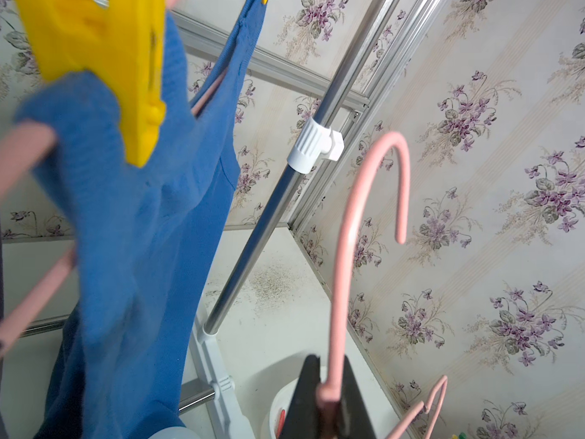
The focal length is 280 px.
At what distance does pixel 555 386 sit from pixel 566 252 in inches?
8.38

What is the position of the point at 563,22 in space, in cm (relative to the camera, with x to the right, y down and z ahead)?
(44.8, -30.6, 40.4)

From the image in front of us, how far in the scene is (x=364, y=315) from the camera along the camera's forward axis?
0.730 metres

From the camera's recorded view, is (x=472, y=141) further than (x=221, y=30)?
Yes

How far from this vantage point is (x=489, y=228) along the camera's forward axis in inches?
19.77

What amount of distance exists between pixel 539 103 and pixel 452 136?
0.489 ft

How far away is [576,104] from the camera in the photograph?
1.306 feet

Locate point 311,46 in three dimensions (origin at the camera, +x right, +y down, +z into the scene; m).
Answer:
(0.039, -0.316, 0.540)

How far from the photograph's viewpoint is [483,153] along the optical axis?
50.5 cm

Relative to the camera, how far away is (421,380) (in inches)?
24.31

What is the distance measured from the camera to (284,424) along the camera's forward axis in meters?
0.069

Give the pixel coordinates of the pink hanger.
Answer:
(337, 292)

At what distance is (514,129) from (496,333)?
35.9cm

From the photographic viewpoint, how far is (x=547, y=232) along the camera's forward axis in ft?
1.431

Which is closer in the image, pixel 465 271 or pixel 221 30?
pixel 221 30

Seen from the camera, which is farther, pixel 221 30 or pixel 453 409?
pixel 453 409

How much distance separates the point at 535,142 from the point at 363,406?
576 millimetres

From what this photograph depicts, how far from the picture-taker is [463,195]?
0.536 metres
